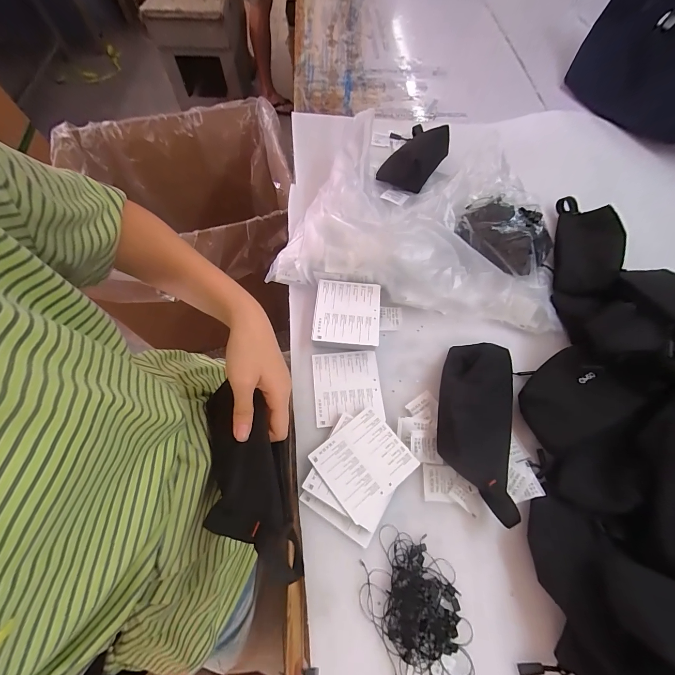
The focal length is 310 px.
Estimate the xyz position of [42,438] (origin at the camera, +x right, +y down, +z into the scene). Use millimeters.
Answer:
(-174, 59, 183)

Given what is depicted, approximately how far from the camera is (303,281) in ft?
1.554

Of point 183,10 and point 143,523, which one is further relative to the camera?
point 183,10

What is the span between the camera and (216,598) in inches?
13.24

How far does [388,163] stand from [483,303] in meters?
0.313

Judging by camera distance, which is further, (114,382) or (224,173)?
(224,173)

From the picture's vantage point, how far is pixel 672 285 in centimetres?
43.7

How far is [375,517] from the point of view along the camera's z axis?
33.9 cm

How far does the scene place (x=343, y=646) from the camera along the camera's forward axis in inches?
12.18

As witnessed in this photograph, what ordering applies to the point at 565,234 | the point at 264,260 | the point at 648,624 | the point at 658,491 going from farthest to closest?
the point at 264,260 > the point at 565,234 > the point at 658,491 > the point at 648,624

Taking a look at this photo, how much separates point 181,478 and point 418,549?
26.2 cm

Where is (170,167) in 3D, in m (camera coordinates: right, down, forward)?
(-0.603, -0.612, 1.113)

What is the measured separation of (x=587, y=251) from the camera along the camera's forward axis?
0.467 m

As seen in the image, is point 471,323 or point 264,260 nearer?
point 471,323

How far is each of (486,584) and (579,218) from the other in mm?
577

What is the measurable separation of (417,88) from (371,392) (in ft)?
2.679

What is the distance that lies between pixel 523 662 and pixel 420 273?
0.421 metres

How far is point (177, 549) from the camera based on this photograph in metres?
0.281

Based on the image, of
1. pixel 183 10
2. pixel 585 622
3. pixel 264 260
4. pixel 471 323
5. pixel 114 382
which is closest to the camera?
pixel 114 382

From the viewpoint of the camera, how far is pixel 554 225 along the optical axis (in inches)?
23.06

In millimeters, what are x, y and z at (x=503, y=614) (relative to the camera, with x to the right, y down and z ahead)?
(172, 287, 320)

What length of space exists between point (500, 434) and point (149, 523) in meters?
0.353

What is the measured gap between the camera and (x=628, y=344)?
0.356 meters
